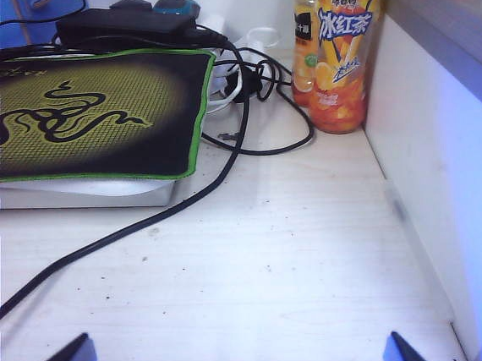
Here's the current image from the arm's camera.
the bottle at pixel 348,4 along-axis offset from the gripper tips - 13 inches
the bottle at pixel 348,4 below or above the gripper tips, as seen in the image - above
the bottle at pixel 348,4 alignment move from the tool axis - 3 inches right / 1 inch up
